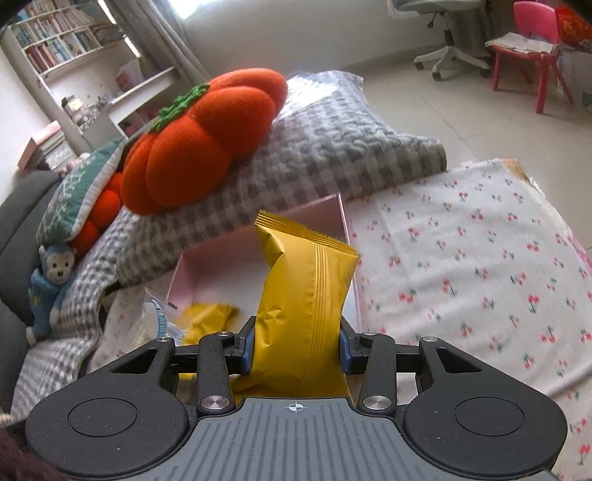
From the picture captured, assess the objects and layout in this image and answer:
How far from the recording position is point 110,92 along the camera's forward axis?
1416 millimetres

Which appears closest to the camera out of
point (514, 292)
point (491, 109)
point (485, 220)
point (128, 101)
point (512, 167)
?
point (514, 292)

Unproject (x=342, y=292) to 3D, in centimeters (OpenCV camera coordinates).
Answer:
(2.1, 1.7, 12.5)

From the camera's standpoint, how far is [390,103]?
1.235 m

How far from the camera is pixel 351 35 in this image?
4.978 ft

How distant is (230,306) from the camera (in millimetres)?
325

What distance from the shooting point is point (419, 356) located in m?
0.084

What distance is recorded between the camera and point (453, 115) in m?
0.950

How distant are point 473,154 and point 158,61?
2171mm

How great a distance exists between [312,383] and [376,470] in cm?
7.1

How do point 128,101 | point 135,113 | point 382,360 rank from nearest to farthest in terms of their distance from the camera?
point 382,360, point 128,101, point 135,113

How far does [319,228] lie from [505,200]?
241 millimetres

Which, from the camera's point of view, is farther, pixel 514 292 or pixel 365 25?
pixel 365 25

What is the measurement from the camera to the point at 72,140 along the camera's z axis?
1039 millimetres

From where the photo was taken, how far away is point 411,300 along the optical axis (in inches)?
9.68

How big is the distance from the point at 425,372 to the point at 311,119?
1.454 feet

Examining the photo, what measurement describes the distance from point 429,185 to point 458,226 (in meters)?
0.080

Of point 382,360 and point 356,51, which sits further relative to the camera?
point 356,51

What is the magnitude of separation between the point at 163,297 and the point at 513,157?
3.486 feet

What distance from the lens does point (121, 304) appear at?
18.77 inches

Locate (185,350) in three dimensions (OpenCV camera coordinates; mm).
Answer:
(-40, 34, 89)

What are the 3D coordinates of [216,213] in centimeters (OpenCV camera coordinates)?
(-12.6, -6.5, 41.4)

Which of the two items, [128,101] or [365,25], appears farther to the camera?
[365,25]
